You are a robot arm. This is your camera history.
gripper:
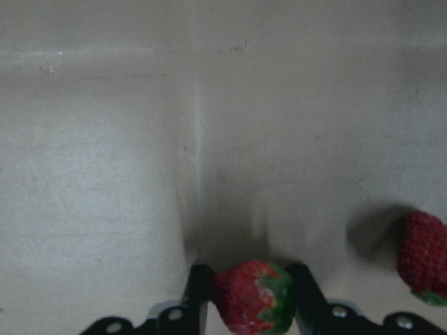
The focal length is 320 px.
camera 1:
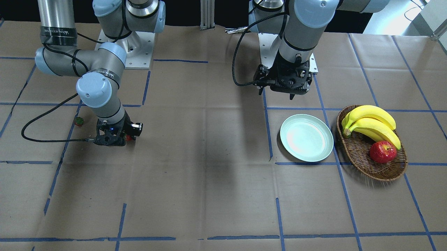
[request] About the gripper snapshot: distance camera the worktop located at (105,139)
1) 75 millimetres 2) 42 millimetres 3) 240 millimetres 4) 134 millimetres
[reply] 4)
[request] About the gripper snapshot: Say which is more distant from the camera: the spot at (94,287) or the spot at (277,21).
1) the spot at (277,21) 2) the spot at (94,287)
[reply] 2)
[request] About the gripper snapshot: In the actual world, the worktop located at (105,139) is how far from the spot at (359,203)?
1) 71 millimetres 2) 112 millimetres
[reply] 2)
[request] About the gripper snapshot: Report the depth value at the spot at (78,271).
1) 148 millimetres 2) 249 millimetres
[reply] 1)
